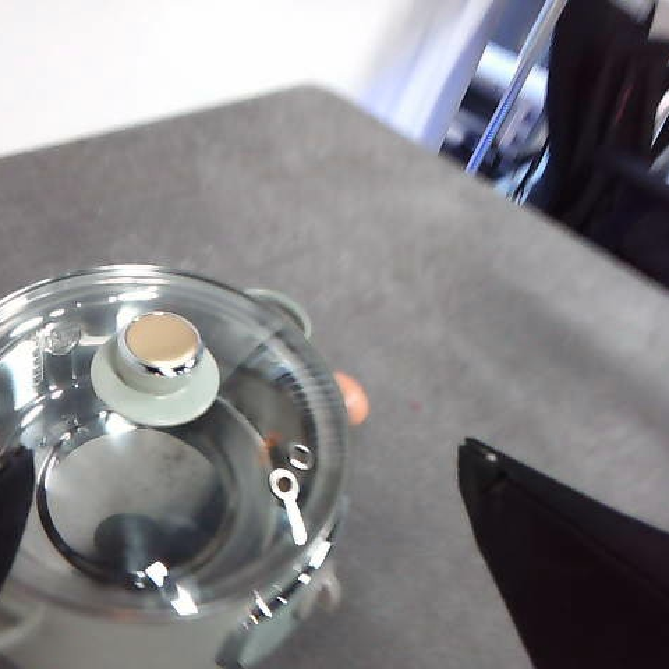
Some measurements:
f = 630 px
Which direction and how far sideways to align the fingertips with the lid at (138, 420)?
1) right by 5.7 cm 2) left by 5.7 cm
2
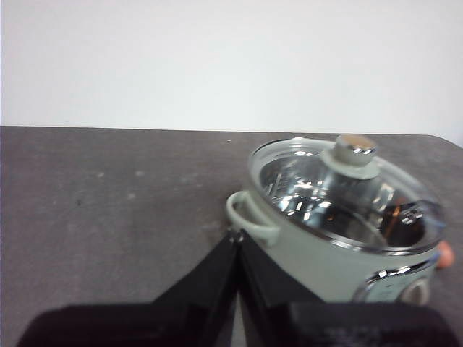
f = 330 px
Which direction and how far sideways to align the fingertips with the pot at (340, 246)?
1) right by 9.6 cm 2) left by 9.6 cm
1
